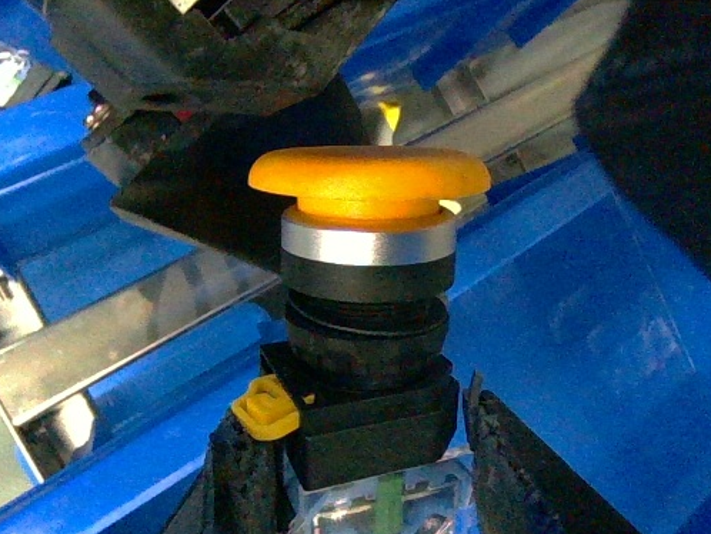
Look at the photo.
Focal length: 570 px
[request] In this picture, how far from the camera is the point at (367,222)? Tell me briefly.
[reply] 82 mm or so.
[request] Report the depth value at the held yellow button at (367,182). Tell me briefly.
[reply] Roughly 77 mm.
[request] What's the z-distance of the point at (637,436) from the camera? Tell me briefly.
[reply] 439 mm.
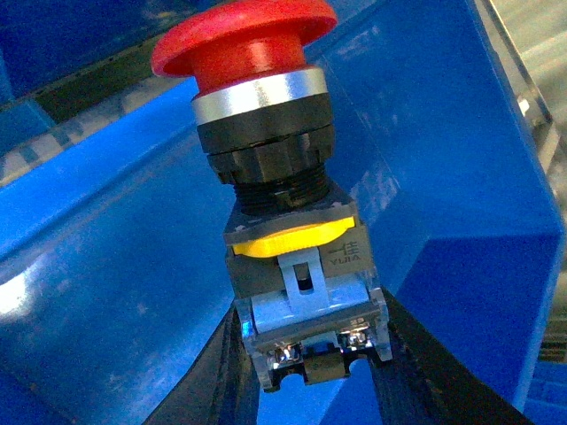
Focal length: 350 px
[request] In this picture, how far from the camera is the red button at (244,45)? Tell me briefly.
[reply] 65 mm or so.
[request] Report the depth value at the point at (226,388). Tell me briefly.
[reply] Roughly 64 mm.
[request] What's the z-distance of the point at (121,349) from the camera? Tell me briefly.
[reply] 280 mm.
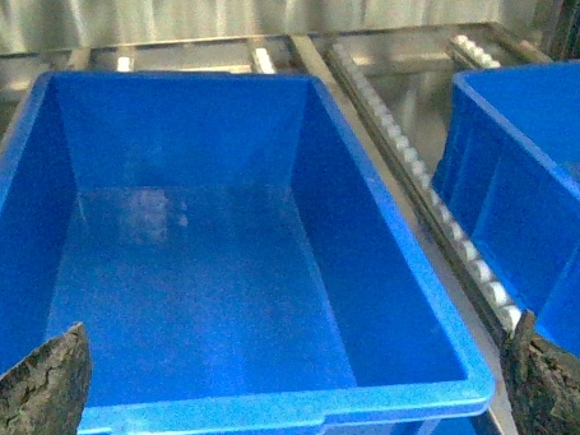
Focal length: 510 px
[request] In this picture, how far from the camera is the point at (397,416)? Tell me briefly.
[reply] 303 mm or so.
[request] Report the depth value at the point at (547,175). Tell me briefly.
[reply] Roughly 507 mm.
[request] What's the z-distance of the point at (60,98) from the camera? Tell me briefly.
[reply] 609 mm.
